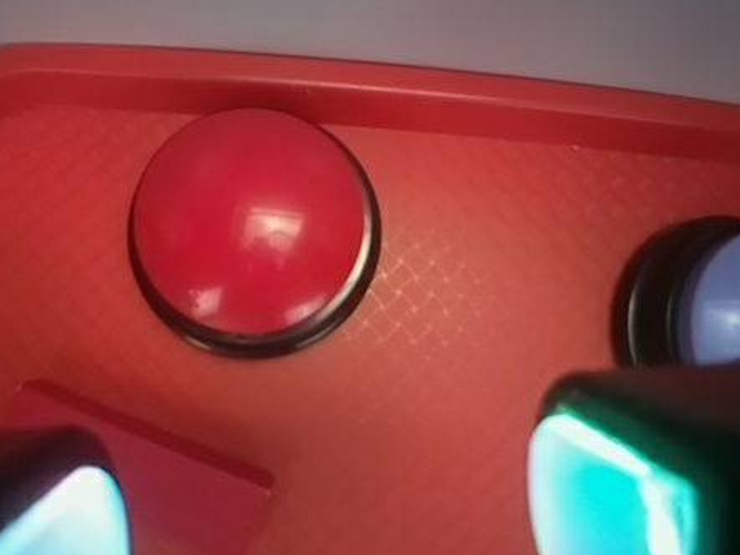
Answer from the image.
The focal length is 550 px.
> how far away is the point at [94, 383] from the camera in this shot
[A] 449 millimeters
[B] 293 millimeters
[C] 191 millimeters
[C]
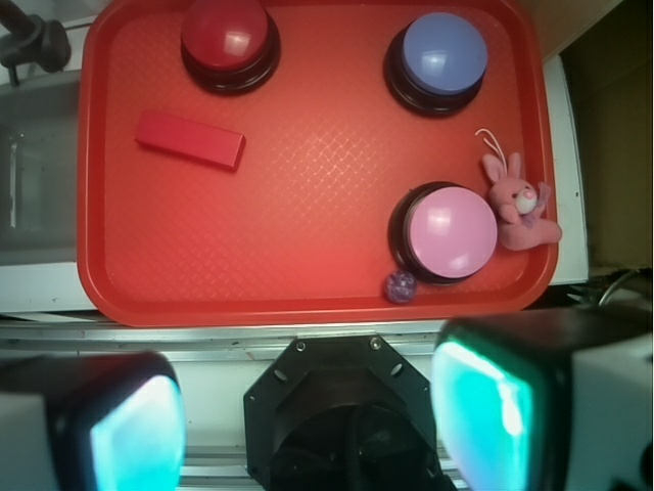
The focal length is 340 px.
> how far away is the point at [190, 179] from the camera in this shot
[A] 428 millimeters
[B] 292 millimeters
[B]
